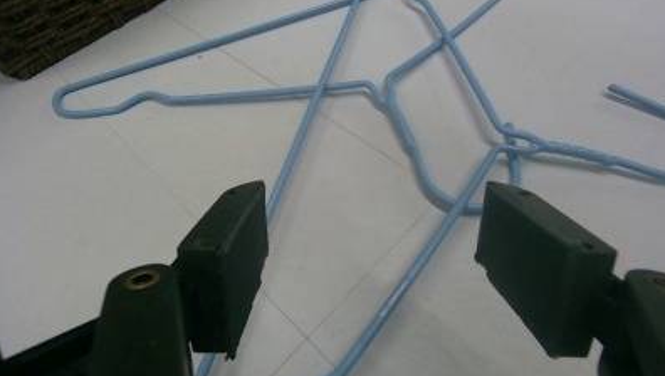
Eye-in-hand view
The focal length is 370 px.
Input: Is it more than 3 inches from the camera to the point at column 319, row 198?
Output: yes
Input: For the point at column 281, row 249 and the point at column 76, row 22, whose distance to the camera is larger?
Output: the point at column 76, row 22
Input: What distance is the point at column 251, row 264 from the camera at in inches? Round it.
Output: 3 inches
